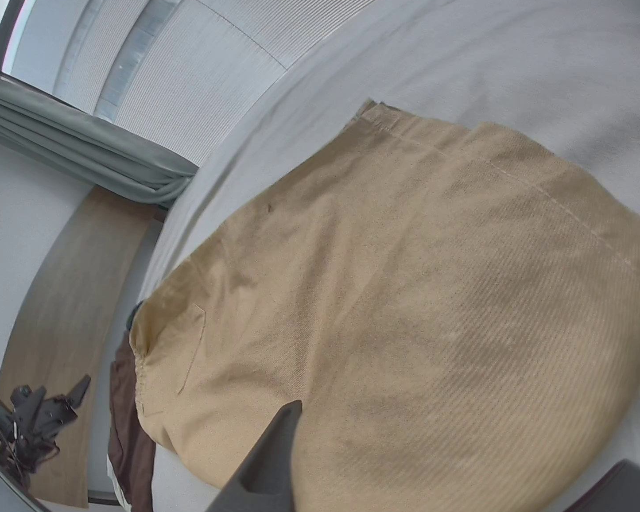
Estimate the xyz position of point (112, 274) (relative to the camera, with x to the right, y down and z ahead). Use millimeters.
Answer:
(-943, 55, 806)

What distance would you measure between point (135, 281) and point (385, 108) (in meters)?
1.18

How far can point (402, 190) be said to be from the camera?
145 mm

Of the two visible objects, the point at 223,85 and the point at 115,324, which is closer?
the point at 115,324

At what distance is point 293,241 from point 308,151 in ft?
0.43

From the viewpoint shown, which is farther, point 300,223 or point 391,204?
point 300,223

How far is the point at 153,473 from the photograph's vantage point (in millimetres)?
213

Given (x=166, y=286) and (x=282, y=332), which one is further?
(x=166, y=286)

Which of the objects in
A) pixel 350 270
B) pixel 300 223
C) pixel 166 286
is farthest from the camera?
pixel 166 286

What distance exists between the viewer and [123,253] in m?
0.89

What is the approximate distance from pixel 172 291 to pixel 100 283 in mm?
928

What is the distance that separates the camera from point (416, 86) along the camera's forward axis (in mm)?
182

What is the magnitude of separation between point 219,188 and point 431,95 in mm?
473

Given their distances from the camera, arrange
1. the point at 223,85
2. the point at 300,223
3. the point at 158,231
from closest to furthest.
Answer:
the point at 300,223
the point at 223,85
the point at 158,231

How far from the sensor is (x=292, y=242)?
0.611ft

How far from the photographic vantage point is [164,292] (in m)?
0.25

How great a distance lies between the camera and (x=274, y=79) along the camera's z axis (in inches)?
36.38

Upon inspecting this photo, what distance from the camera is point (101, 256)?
799 millimetres

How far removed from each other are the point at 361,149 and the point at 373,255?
104 mm

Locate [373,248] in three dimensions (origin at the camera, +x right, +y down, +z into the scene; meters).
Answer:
(0.033, -0.005, 0.140)

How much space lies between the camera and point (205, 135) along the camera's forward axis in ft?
3.45

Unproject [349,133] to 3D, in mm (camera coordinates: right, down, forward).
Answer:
(28, -112, 198)

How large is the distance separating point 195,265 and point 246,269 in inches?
3.04
